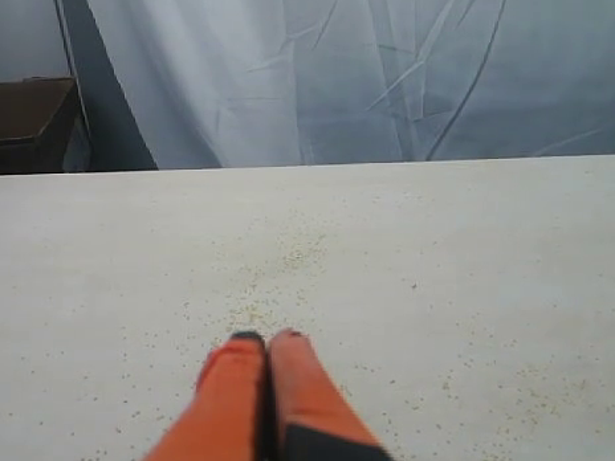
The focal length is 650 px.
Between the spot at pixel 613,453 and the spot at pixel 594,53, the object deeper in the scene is the spot at pixel 594,53.
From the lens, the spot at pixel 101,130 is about 102.3 centimeters away.
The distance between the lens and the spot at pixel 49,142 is 82.5 centimeters.
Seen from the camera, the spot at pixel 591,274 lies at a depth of 49.9 centimeters.
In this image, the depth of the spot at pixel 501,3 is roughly 73.8 centimeters.
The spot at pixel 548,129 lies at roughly 81.1 centimeters from the camera.
